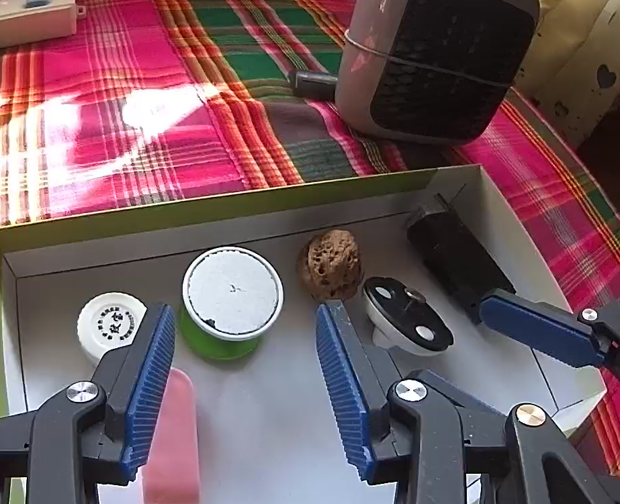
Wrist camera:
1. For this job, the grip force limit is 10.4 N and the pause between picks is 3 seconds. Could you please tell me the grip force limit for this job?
The grip force limit is 10.4 N.
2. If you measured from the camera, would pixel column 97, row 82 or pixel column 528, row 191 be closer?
Pixel column 97, row 82
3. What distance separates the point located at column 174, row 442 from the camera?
0.111 m
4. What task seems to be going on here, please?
Probably picking up small items
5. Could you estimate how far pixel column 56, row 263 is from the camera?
0.138 m
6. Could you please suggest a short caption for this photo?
Robot gripper above assorted small objects
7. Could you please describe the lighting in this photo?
Bright sunlight patch at upper left
